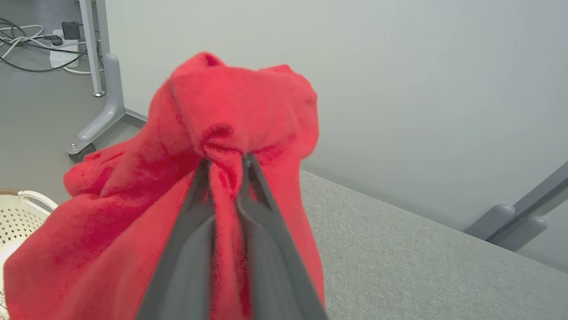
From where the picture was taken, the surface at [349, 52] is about 58 centimetres away.
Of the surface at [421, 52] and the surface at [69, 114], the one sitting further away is the surface at [69, 114].
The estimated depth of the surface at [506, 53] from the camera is 52 centimetres.
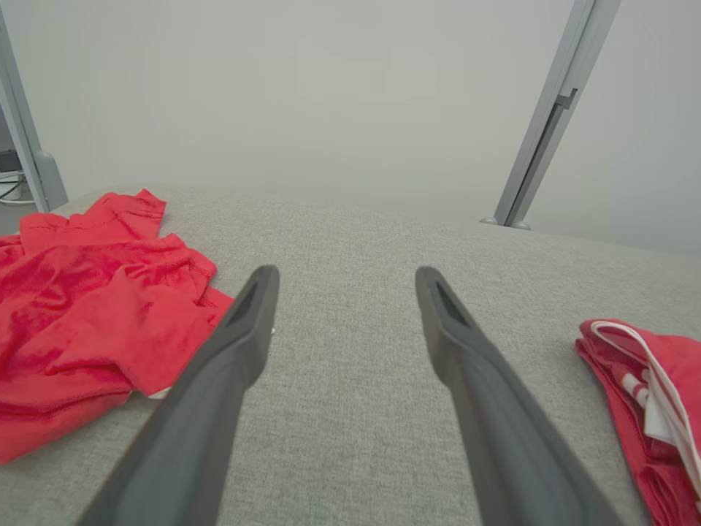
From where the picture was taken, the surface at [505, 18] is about 53 centimetres away.
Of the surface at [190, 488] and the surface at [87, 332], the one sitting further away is the surface at [87, 332].
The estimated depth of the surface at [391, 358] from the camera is 24 centimetres.
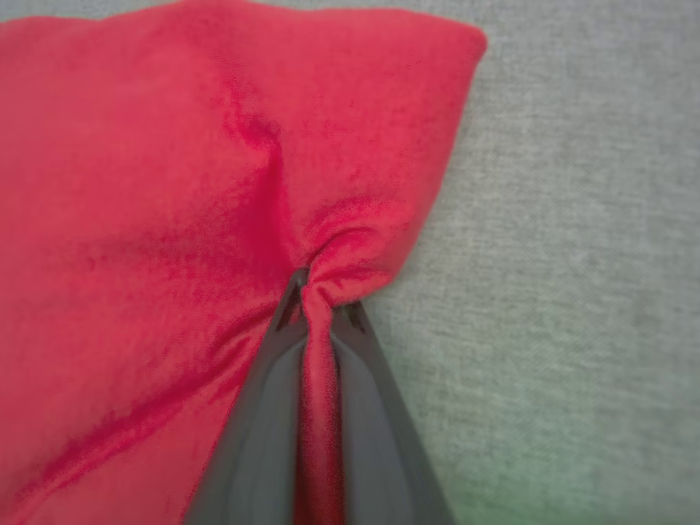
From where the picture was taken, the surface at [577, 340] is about 8 centimetres away.
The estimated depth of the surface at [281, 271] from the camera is 9 centimetres.
